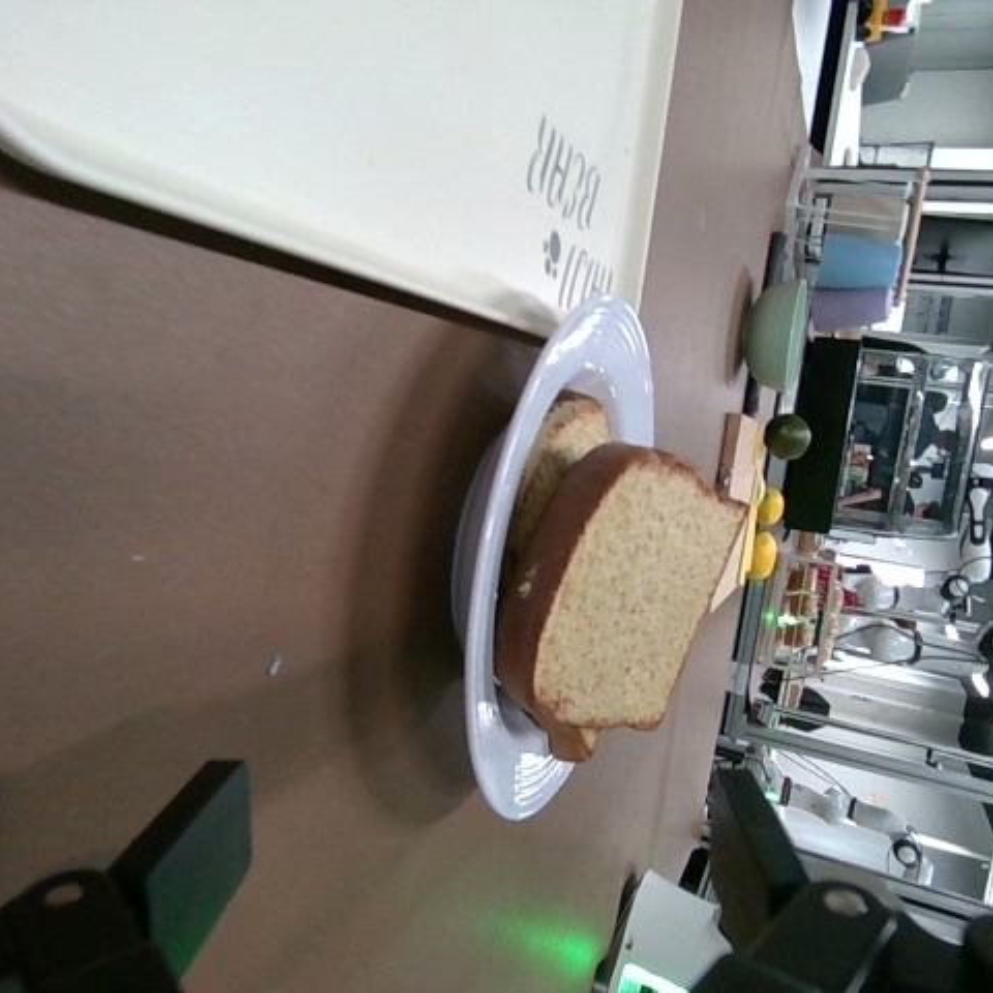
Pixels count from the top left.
How far does the hand need to go straight ahead to be even with the plate near (596, 356), in centimetres?
Around 17.4 centimeters
What's the camera's distance to the cutting board near (454, 154), in centimetres?
Around 25.0 centimeters
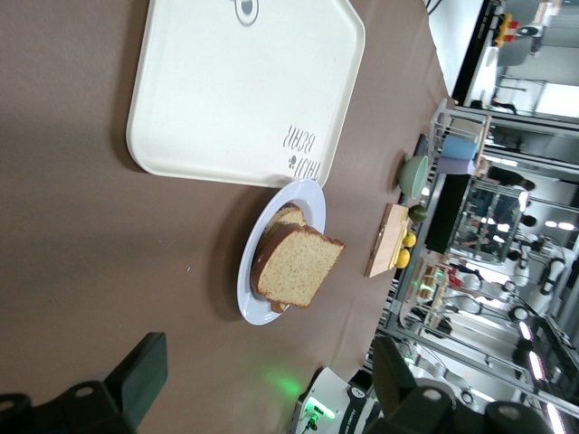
How far does the hand need to go straight ahead to be even with the tray near (244, 85), in centimetres?
Around 21.8 centimeters
What's the camera's distance to the plate near (304, 193), in centimetres?
Around 49.6 centimeters
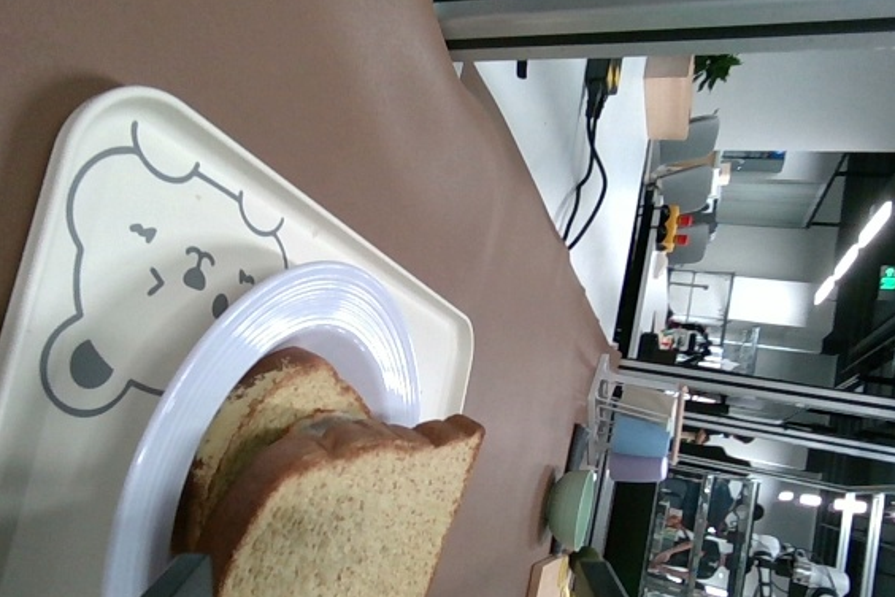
How far does the hand need to go straight ahead to be even with the plate near (330, 310), in centimetres?
Around 12.5 centimeters
What's the camera's distance to the tray near (159, 219), in centimetres?
Around 22.3 centimeters
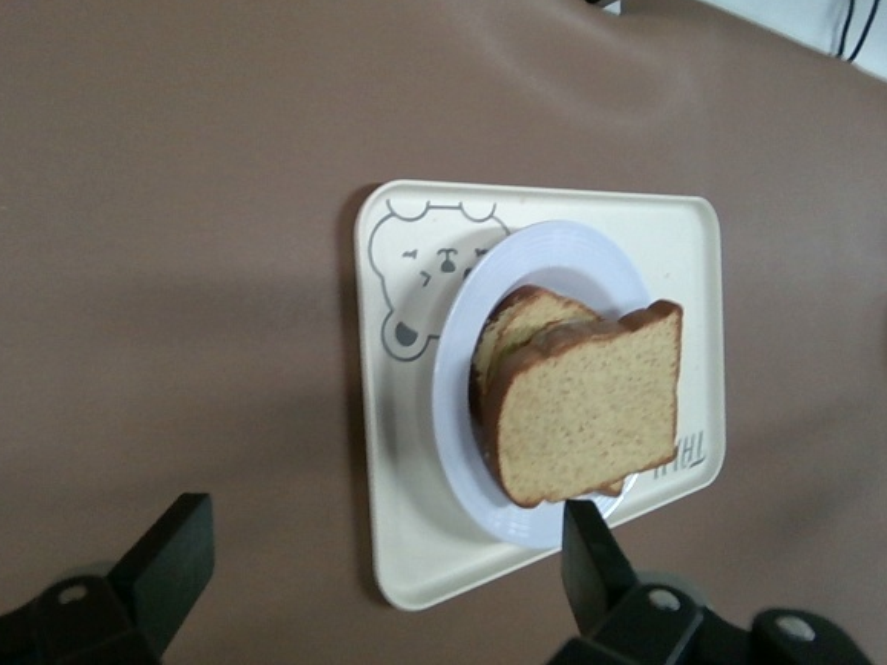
How far does the hand need to go straight ahead to be even with the plate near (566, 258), in centimetres?
Around 25.7 centimeters
What's the camera's distance to the tray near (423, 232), in centimetres?
Around 38.2 centimeters
